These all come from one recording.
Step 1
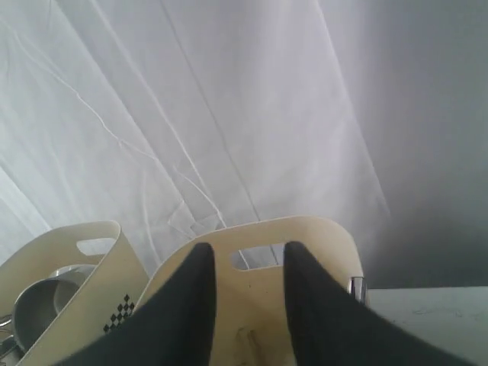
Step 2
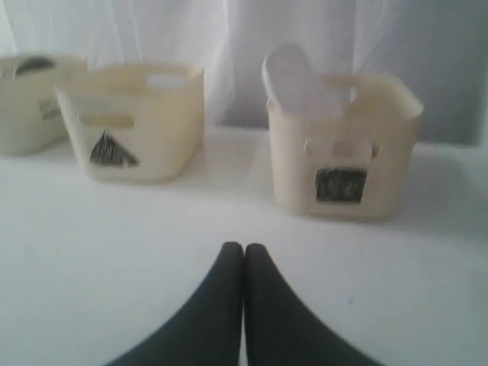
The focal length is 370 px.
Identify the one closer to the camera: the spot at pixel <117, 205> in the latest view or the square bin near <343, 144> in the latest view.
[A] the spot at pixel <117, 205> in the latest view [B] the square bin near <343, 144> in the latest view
B
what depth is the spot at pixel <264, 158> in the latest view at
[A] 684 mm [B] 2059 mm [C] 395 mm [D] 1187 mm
A
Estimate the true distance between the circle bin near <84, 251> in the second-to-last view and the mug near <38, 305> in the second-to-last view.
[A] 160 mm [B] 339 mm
A
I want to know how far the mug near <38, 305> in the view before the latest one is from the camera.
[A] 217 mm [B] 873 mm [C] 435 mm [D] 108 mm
C
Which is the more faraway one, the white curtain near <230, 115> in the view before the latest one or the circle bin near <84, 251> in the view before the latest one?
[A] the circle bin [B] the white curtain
A
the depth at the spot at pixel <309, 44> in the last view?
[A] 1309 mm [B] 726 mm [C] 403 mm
B
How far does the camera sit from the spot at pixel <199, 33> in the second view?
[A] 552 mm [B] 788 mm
B
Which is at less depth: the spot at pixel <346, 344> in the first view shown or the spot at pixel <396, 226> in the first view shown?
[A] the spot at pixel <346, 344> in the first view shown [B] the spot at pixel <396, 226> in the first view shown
A
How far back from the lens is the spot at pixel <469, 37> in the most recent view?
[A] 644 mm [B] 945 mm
A
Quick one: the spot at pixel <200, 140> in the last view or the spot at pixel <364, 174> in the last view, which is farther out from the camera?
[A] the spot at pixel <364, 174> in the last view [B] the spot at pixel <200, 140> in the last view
B
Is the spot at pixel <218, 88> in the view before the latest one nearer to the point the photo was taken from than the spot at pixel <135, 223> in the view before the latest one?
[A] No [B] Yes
B
